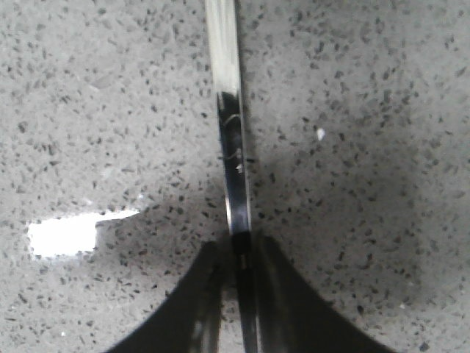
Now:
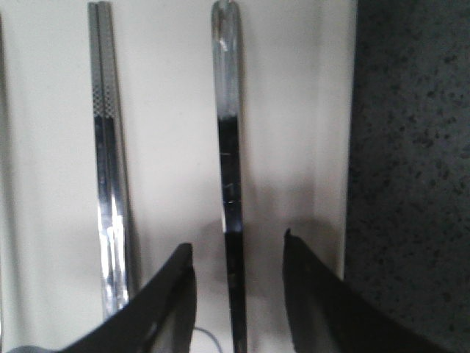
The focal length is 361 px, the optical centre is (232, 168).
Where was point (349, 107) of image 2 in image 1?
out of view
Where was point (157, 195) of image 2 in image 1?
out of view
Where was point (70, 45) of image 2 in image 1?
out of view
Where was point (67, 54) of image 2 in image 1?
out of view
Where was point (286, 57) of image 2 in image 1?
out of view
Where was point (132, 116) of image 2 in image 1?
out of view
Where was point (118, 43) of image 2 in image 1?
out of view
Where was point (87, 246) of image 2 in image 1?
out of view
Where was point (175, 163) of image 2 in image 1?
out of view
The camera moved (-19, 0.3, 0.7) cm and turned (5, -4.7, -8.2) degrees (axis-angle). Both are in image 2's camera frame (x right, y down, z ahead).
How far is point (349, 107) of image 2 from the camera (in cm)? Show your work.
Match in image 1: out of view, so can't triangulate
Estimated depth ≈ 12.5 cm
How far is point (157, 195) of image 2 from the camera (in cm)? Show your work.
Match in image 1: out of view, so can't triangulate
Estimated depth ≈ 13.4 cm
